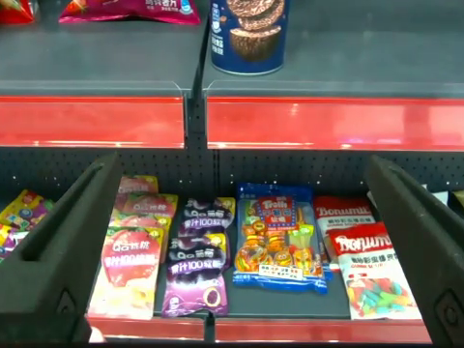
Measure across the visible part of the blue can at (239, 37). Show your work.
Physical size ~ 6.0 cm
Edge pixels: (211, 37), (285, 37)
Size in pixels = 285 - 211 = 74 px
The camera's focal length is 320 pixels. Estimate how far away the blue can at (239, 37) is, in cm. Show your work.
Depth = focal length * physical size / size in pixels = 320 * 6.0 / 74 = 25.9 cm
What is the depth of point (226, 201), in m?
0.677
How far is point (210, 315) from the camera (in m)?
0.524
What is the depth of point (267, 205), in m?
0.650
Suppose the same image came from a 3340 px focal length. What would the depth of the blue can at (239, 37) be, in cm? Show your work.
Depth = focal length * physical size / size in pixels = 3340 * 6.0 / 74 = 270.8 cm
